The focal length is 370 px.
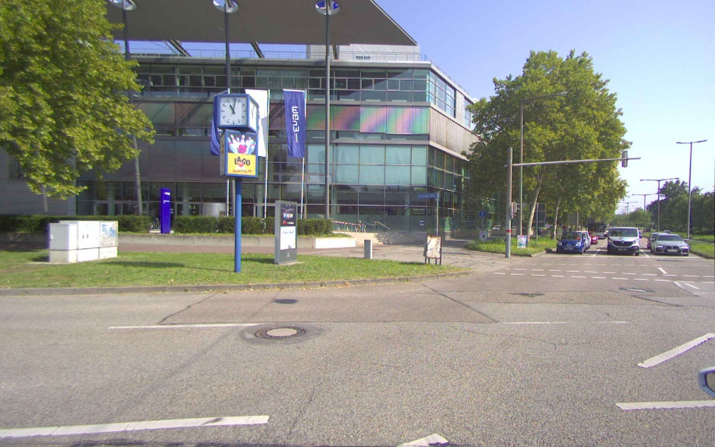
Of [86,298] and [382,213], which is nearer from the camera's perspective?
[86,298]

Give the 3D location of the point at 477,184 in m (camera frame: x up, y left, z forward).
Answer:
(3.48, -10.24, 32.15)

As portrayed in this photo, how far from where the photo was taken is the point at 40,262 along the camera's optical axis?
13055 millimetres

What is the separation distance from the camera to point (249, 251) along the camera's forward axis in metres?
18.6

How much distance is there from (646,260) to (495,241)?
11075mm

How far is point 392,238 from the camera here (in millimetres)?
31641

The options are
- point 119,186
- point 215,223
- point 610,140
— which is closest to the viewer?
point 215,223

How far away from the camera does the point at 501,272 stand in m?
14.3

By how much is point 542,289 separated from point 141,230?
80.3 feet

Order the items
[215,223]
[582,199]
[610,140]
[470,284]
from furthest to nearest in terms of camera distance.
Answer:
[582,199] → [610,140] → [215,223] → [470,284]

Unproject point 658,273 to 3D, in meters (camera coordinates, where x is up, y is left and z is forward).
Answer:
(-1.79, -11.72, 14.41)

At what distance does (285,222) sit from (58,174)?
10.7 metres

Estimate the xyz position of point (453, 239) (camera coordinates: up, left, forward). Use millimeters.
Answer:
(-1239, -8999, 35411)

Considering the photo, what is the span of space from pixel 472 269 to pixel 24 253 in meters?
18.3

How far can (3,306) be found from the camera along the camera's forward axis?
290 inches

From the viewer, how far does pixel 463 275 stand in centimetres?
1337

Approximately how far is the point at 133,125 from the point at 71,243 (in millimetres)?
6693

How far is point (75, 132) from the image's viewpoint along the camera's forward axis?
16.1 meters

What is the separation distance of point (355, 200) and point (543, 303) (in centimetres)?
2894

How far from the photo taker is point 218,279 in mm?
9965

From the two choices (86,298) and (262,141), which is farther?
(262,141)

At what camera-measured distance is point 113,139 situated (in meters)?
18.3

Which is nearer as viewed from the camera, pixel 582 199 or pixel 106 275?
pixel 106 275
